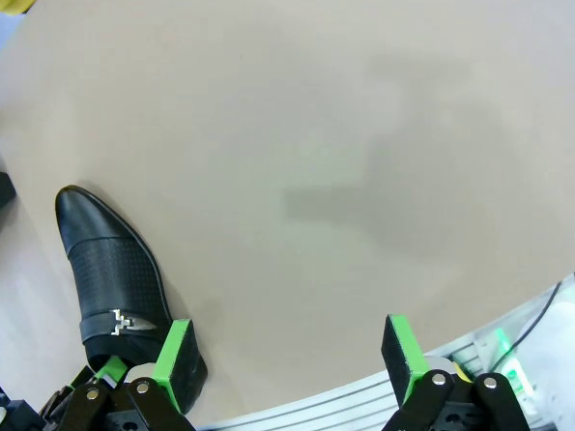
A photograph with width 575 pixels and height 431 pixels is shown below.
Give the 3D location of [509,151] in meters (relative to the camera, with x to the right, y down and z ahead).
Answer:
(0.198, -0.058, 0.265)

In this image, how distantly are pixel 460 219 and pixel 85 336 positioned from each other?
37.1 cm

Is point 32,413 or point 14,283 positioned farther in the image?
point 14,283

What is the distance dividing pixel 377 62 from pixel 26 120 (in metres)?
0.412

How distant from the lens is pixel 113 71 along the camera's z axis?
1.020ft

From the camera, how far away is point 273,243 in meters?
0.325

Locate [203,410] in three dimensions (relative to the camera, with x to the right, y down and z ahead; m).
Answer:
(-0.110, 0.254, 0.400)

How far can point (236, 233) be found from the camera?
0.329 meters

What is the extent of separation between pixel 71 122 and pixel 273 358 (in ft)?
1.137

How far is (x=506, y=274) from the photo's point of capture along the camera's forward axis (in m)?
0.291

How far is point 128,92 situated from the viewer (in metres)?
0.314

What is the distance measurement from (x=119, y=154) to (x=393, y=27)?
290 mm

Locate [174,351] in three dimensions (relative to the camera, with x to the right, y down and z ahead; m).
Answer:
(-0.039, 0.047, 0.110)

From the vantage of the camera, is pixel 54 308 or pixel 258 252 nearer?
pixel 258 252

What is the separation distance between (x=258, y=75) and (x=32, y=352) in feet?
1.860

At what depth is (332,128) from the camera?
29.0 cm

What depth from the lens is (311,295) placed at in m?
0.331

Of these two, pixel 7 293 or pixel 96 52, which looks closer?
pixel 96 52

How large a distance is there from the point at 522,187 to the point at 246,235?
0.863ft

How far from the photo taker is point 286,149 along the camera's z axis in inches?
11.88

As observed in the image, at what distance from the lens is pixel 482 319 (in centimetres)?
30.6

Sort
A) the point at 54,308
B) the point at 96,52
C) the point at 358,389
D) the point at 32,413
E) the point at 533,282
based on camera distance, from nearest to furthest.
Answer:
the point at 32,413
the point at 533,282
the point at 96,52
the point at 54,308
the point at 358,389

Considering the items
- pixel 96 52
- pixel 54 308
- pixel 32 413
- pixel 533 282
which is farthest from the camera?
pixel 54 308
